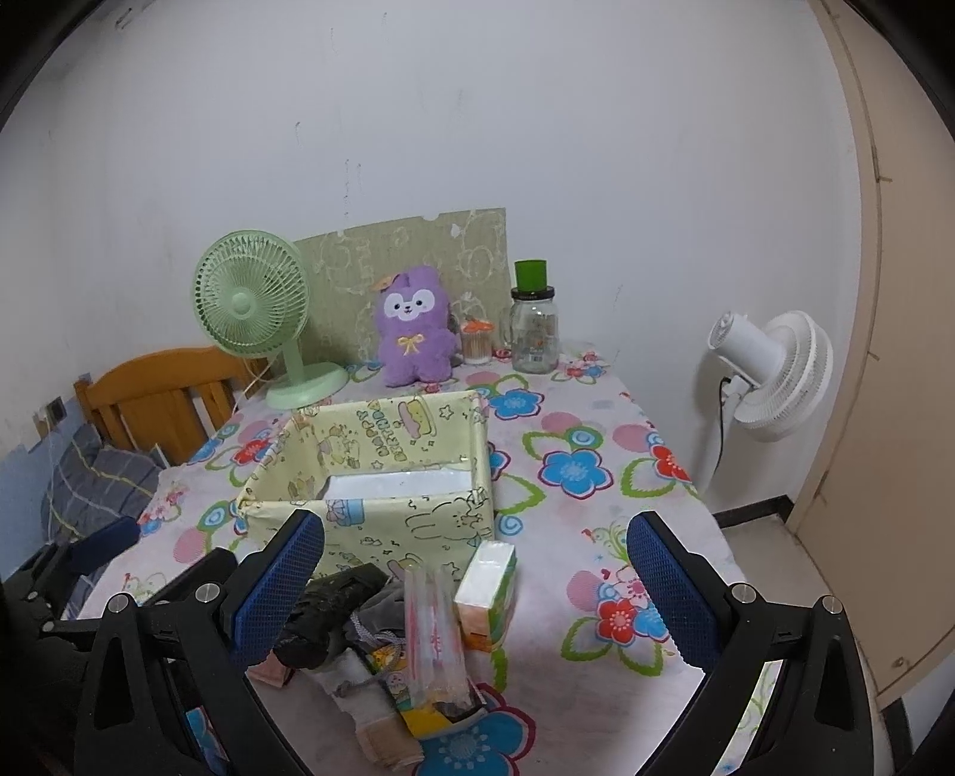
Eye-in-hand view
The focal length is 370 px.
depth from camera for the purple plush animal
[meters] Just the number.

0.60

In this image, is the purple plush animal narrower than 0.1 m?

no

Which one is less deep in the scene, the green desk fan or the yellow cartoon-print box?

yellow cartoon-print box

